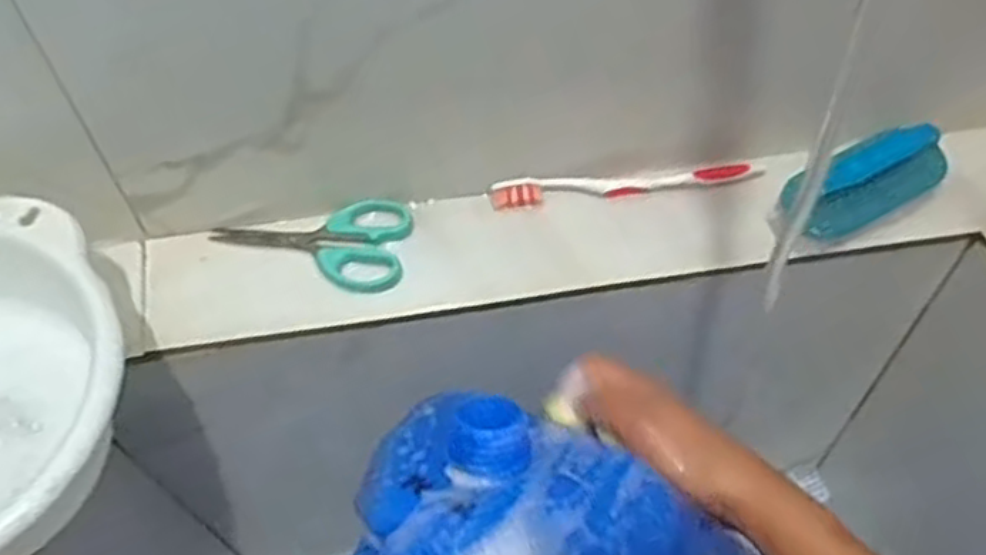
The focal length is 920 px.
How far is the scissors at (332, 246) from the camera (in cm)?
57.2
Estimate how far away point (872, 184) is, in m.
0.564
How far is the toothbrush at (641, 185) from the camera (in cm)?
59.4
